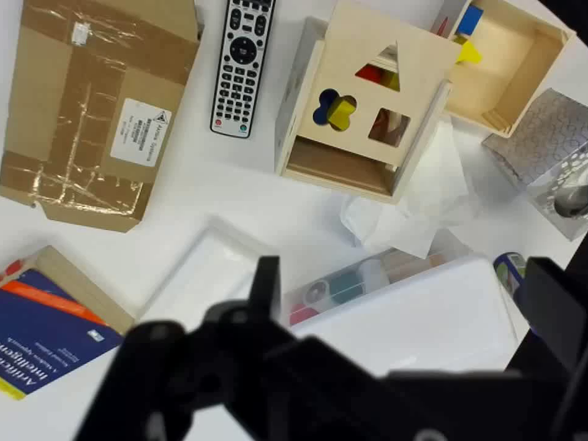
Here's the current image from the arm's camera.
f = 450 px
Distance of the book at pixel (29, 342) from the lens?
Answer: Depth: 71.0 centimetres.
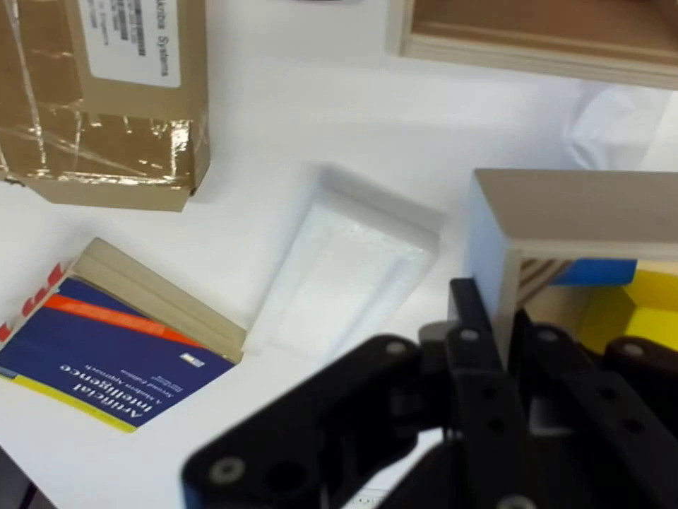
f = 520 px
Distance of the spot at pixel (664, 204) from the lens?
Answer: Depth: 13.9 centimetres.
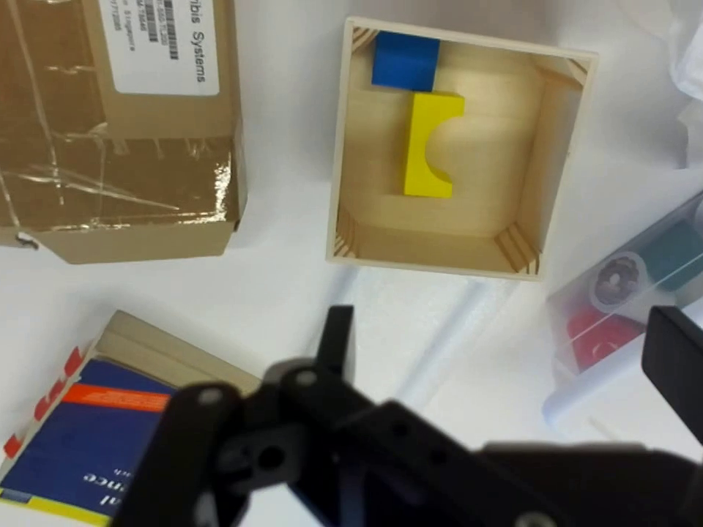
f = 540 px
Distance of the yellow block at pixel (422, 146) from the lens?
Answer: Depth: 34.3 centimetres.
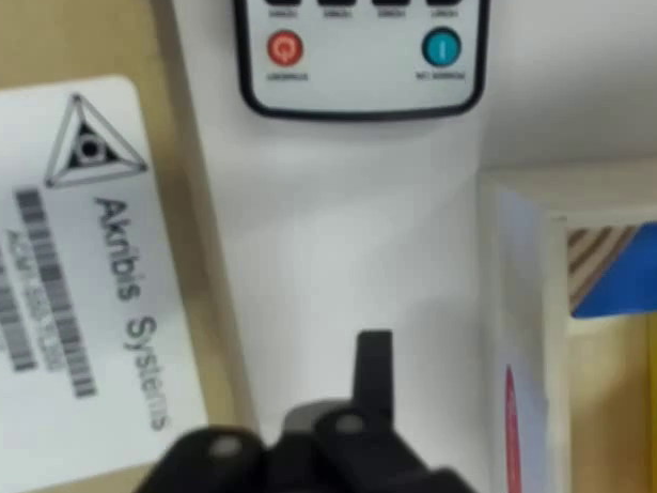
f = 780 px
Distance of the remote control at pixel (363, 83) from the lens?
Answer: Depth: 17.3 centimetres.
